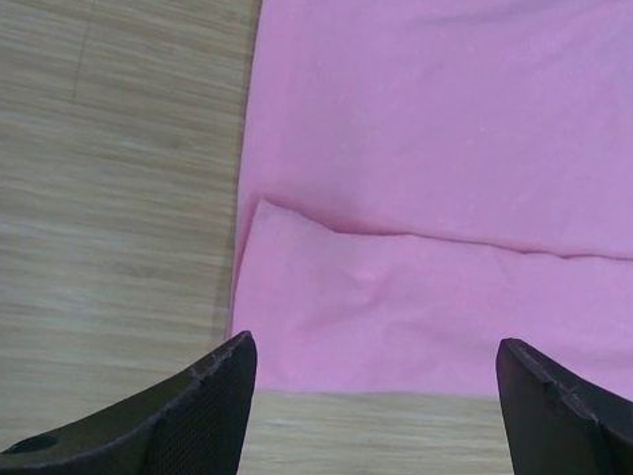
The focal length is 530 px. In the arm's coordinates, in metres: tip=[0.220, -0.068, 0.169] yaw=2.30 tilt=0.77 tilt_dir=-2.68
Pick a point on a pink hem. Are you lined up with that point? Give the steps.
Pink hem: pixel (527, 155)
Spot straight below the gripper: (312, 273)
Offset right in the image ≈ 0.129 m
Offset up in the image ≈ 0.068 m
Image right, in the arm's axes = (cos(yaw), sin(yaw)) = (cos(2.30), sin(2.30)) = (-0.666, 0.746)
Image up, in the arm's axes = (-sin(yaw), cos(yaw)) = (-0.746, -0.666)
Move = offset right * image right + offset up * image up = 0.129 * (-0.666, 0.746) + 0.068 * (-0.746, -0.666) = (-0.137, 0.051) m
Goal = tip + move = (0.220, -0.068) + (-0.137, 0.051) = (0.083, -0.017) m
Length of the move = sqrt((-0.137)^2 + 0.051^2) = 0.146 m
Lined up (within 0.02 m)? 0.146 >= 0.02, so no
